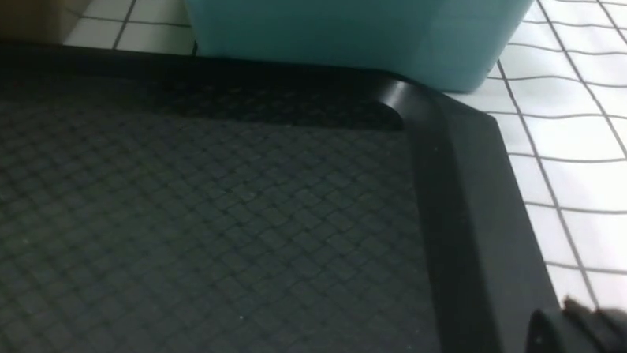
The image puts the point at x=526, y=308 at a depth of 27 cm.
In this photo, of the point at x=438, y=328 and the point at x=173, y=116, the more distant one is the point at x=173, y=116.
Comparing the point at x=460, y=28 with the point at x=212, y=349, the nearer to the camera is the point at x=212, y=349.
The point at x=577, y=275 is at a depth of 31 cm.
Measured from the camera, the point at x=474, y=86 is 42 cm away.
